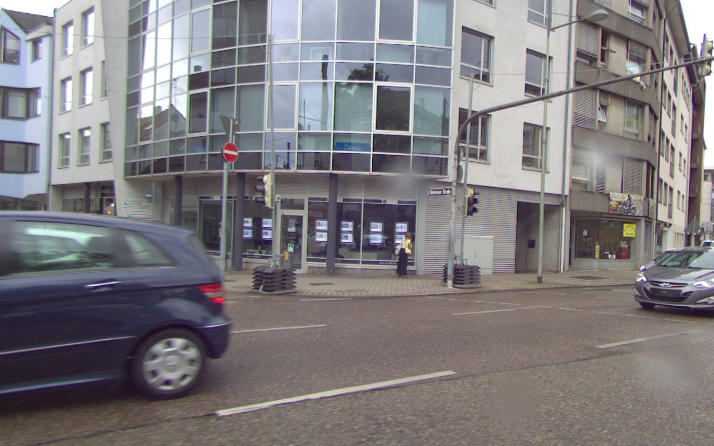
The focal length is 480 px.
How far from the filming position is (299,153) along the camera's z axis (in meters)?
16.8

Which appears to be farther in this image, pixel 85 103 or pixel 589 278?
pixel 85 103

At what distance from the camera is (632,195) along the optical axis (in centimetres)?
2455

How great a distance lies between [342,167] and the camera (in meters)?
16.8

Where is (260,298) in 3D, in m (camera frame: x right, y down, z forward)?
(-0.94, 0.71, 4.81)

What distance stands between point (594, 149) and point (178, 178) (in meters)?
19.2

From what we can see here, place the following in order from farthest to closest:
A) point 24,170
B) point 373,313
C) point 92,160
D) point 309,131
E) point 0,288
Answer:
point 24,170
point 92,160
point 309,131
point 373,313
point 0,288

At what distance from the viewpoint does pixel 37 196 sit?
32.6 metres

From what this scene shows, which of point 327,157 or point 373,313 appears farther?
point 327,157

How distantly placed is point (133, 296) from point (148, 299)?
0.40ft

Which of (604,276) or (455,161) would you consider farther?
(604,276)

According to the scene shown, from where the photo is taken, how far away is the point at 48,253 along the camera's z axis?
4.37 metres

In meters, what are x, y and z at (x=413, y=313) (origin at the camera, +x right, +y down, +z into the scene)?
(1.07, 1.63, 9.01)

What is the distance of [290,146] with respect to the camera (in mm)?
17098

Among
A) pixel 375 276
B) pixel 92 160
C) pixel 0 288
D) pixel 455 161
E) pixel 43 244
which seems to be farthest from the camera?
pixel 92 160

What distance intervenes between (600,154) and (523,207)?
4.60 meters

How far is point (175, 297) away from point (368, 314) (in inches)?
193

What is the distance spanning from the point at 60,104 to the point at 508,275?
26710 millimetres

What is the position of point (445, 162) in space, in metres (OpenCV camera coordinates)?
(3.12, -2.05, 16.88)

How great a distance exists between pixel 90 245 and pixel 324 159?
42.1 feet

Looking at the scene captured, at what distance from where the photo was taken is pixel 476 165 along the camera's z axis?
19049 mm

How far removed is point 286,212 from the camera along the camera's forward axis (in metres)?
22.6

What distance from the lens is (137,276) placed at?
421 cm
